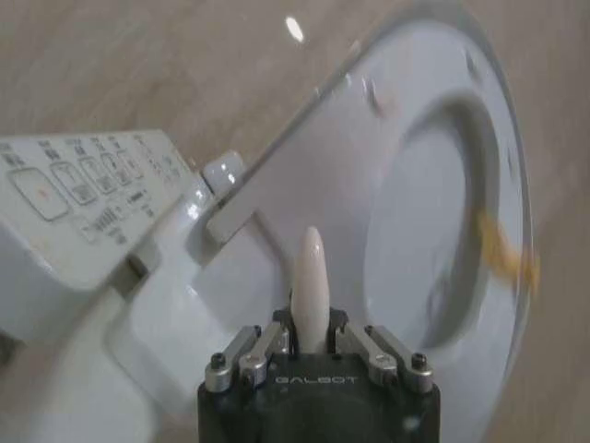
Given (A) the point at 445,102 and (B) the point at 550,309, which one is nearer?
(A) the point at 445,102

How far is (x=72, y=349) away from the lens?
243mm

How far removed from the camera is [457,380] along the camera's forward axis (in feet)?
1.136

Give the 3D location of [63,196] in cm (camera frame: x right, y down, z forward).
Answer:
(-12.8, -1.2, 16.4)

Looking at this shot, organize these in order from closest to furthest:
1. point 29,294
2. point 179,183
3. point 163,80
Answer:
point 29,294, point 179,183, point 163,80

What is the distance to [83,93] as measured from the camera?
1.476 feet

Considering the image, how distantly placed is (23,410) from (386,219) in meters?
0.369

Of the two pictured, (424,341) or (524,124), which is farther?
(524,124)

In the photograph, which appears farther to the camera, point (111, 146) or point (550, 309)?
point (550, 309)

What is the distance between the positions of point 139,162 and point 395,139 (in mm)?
257

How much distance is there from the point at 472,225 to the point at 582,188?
679 millimetres

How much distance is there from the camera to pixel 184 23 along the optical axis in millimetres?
483

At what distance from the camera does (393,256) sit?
0.393 m

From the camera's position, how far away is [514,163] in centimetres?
45.1

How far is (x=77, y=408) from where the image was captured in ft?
0.736

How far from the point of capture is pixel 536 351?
65.3cm

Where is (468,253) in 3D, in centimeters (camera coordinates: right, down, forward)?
(25.2, 3.1, 43.1)

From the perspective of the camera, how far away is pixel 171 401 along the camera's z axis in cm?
27.4

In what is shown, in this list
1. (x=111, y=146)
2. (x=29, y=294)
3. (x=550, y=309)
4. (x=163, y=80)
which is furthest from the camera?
(x=550, y=309)

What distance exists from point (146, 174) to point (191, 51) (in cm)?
27.7

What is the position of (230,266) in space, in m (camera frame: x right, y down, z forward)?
(-0.071, 0.033, 0.320)

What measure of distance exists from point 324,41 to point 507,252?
1.362 feet

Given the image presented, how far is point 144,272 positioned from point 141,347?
0.079m
